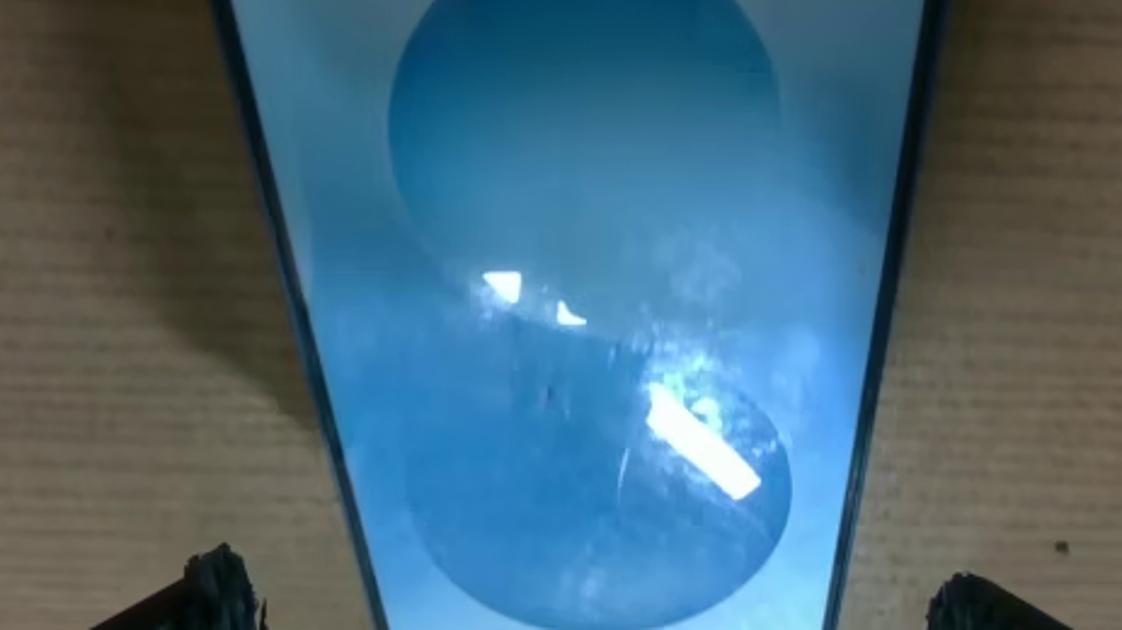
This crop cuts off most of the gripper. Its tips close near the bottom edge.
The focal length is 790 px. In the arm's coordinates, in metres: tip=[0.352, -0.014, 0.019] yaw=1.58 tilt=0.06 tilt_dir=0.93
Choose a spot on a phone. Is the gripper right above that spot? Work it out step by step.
Phone: at (582, 98)
Where the gripper would land: (578, 500)
Gap right in the picture: about 0.001 m
Gap up in the picture: about 0.057 m
Picture right, in the arm's axes = (cos(yaw), sin(yaw)) = (cos(1.58), sin(1.58)) = (-0.009, 1.000)
Picture up, in the arm's axes = (-sin(yaw), cos(yaw)) = (-1.000, -0.009)
Move = gap right * picture right + gap up * picture up = 0.001 * (-0.009, 1.000) + 0.057 * (-1.000, -0.009) = (-0.057, 0.000) m
New position = tip + move = (0.352, -0.014) + (-0.057, 0.000) = (0.295, -0.014) m
Length of the move = sqrt((-0.057)^2 + 0.000^2) = 0.057 m
Lined up (within 0.02 m)? 0.057 >= 0.02, so no
